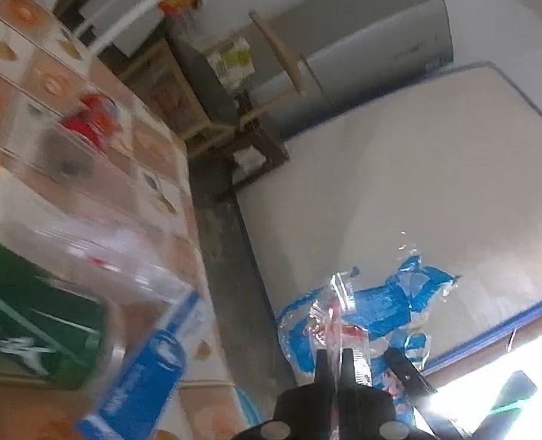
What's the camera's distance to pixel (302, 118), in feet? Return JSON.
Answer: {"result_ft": 7.2}
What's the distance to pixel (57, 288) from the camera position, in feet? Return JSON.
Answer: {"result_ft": 0.6}
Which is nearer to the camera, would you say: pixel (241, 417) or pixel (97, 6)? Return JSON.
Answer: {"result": "pixel (241, 417)"}
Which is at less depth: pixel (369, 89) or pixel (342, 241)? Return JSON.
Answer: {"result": "pixel (342, 241)"}
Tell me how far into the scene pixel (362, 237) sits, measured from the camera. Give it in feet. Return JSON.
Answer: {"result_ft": 5.6}
